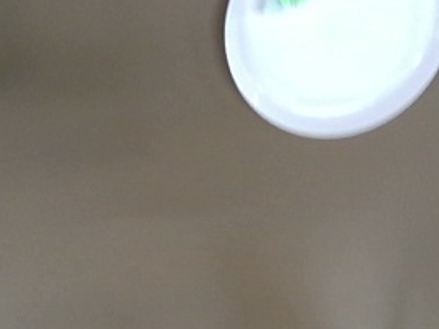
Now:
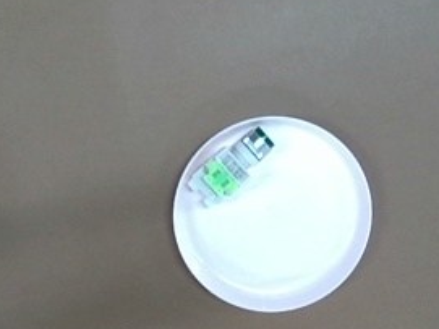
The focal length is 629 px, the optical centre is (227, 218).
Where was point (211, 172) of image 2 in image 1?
out of view
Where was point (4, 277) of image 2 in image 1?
[18, 83]
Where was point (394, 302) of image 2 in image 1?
out of view
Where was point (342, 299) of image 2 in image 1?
[395, 124]
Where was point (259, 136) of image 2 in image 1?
out of view
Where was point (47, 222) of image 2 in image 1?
[70, 20]
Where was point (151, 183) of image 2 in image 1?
out of view
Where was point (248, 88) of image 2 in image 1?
out of view
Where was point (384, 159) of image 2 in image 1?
out of view
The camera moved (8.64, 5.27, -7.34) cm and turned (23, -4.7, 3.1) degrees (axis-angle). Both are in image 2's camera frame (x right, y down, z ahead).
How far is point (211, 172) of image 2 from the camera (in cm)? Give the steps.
In image 1: out of view, so can't triangulate
Estimated depth ≈ 55.9 cm
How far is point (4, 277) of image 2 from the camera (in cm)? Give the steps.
In image 1: (18, 83)
Lens distortion: small
With the camera's turn undone = (18, 83) rotated by (-23, 4.7, -3.1) degrees = (75, 349)
Disparity in y = 349 - 277 = 72 px
Pixels from centre = 349 - 218 = 131 px
Depth = (focal length * move down - pixels from centre * move ahead) / disparity = (629 * 5.27 - 131 * (-7.34)) / 72 = (3314.83 - (-961.54)) / 72 = 4276.37 / 72 = 59.4 cm
